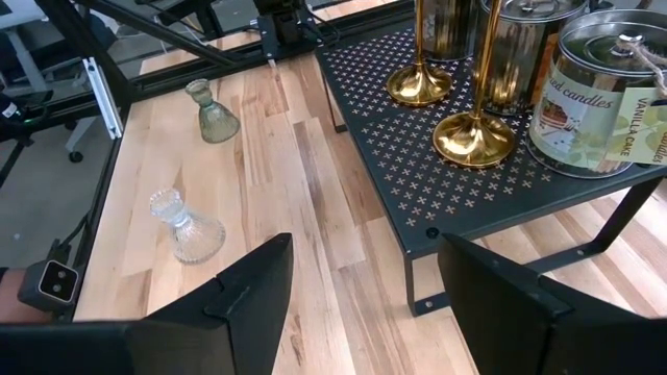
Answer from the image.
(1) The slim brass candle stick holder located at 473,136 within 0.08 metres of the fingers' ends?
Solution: No.
